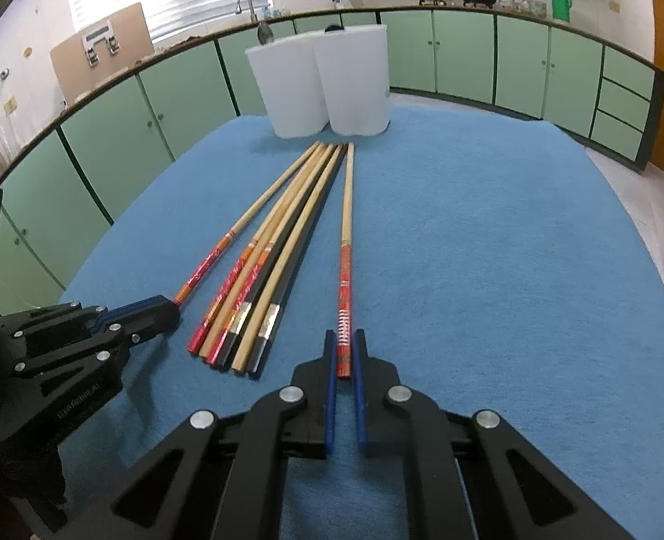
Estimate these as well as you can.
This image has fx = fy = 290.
**Question:** what depth is the spot at pixel (298, 334) at
(in millimeters) Leave out the unit.
**Answer:** 146

**Question:** i need the depth for the spot at pixel (260, 191)
(in millimeters) Leave out the unit.
**Answer:** 246

**Question:** distance from camera to the spot at pixel (301, 70) in millimeters? Leave out the unit.
**Answer:** 243

**Question:** Given 50 mm, is the spot at pixel (145, 417) nearer the camera than that?
**Answer:** No

**Question:** Please report the distance between the lens and the spot at pixel (445, 407). (in millimeters) Leave out the unit.
**Answer:** 107

**Question:** Which object lies further away from the lens, the spot at pixel (182, 403) or the spot at pixel (471, 87)?
**Answer:** spot at pixel (471, 87)

